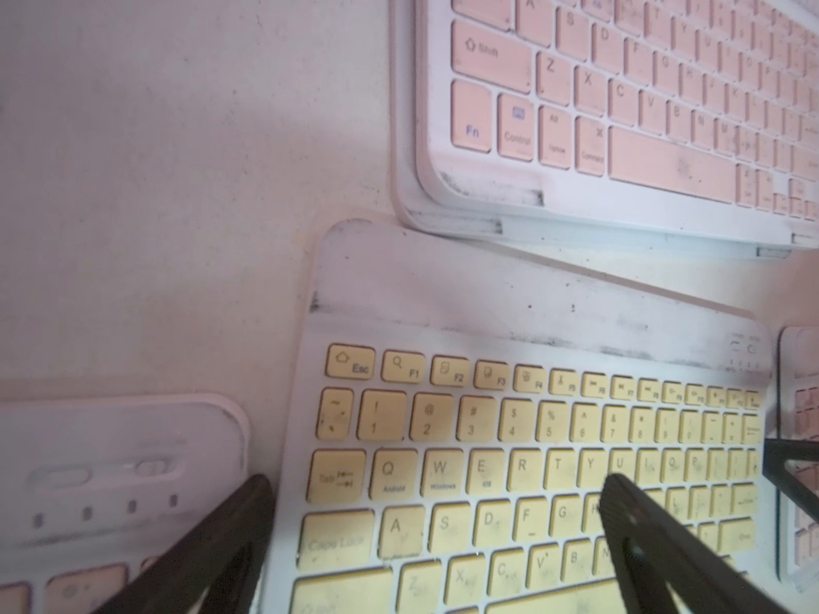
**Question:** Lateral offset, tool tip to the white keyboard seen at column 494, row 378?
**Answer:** 21 millimeters to the right.

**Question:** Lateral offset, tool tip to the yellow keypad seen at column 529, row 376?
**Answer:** 35 millimeters to the right.

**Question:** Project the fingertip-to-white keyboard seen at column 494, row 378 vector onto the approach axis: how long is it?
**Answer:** Approx. 38 millimeters.

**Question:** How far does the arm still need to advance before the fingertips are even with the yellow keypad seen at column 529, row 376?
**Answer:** Approx. 43 millimeters.

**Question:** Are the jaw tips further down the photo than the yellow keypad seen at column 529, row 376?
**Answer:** Yes.

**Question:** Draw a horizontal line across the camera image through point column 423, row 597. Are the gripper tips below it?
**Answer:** No.

